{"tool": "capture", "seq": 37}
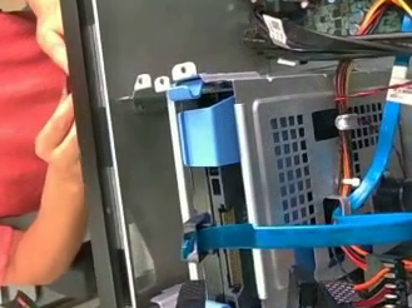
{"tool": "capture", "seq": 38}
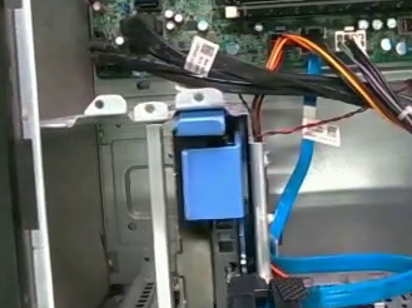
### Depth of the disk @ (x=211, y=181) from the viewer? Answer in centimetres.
18.3cm

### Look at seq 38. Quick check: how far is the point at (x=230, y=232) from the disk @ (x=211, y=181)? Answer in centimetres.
2.2cm

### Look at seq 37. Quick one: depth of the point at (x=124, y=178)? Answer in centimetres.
27.2cm

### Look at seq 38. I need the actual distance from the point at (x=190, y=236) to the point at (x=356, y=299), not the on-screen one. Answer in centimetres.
6.3cm

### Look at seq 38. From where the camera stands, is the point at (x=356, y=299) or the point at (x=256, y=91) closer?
the point at (x=356, y=299)

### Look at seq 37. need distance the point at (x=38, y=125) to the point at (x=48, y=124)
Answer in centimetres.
26.4cm

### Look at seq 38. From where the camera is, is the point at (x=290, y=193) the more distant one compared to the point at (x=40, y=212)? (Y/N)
Y

